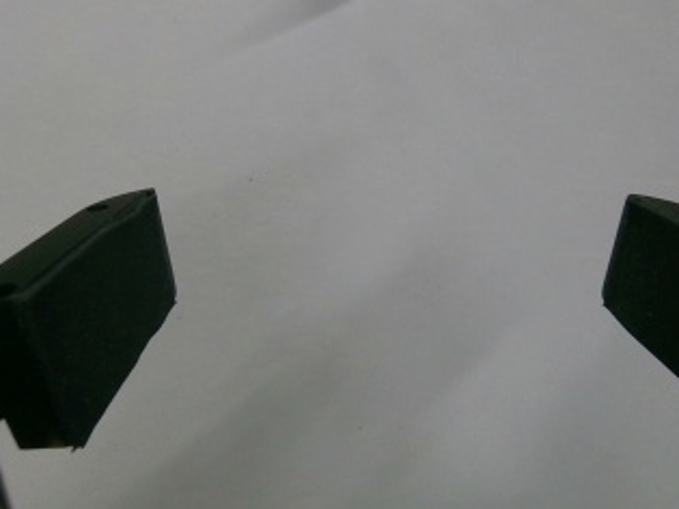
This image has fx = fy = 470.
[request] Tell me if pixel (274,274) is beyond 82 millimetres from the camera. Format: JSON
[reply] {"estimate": true}
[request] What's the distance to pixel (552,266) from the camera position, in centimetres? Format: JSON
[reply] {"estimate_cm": 17.6}
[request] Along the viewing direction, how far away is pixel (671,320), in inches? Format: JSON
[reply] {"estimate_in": 2.9}
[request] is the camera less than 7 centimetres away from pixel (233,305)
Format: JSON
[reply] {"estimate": false}
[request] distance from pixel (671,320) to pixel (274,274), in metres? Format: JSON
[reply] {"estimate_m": 0.123}
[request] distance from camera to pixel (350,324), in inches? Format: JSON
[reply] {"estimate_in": 6.4}
